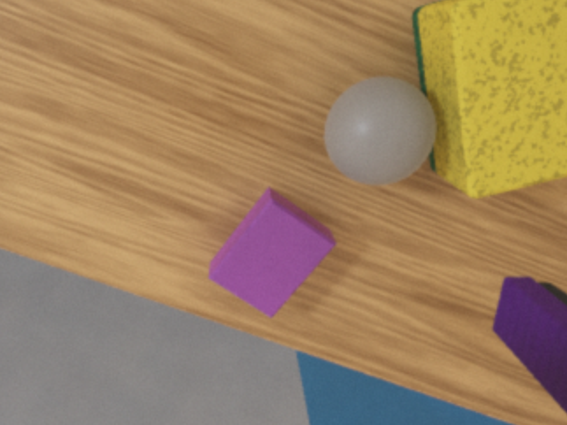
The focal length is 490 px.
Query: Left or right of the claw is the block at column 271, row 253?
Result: right
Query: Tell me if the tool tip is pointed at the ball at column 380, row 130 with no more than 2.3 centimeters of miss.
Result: no
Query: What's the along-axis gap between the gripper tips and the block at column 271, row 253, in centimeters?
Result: 10.2
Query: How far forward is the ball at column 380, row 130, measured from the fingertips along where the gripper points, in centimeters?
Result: 8.1
